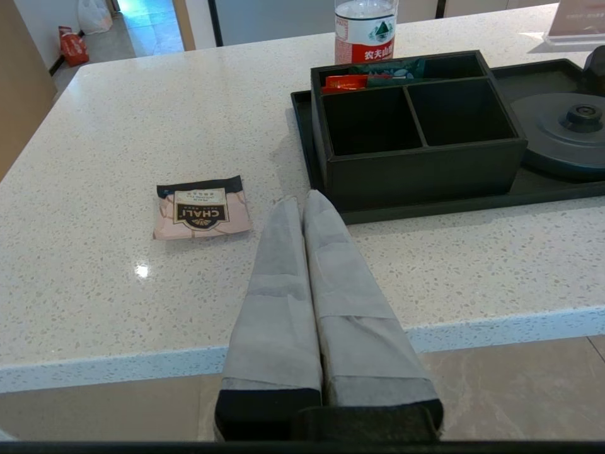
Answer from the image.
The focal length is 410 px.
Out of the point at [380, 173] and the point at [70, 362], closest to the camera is the point at [70, 362].
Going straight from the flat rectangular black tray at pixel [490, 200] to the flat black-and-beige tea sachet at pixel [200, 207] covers 10.4 inches.
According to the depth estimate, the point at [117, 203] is 16.5 inches from the camera.
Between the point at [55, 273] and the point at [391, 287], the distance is 11.6 inches.
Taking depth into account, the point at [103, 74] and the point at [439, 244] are 24.1 inches apart.
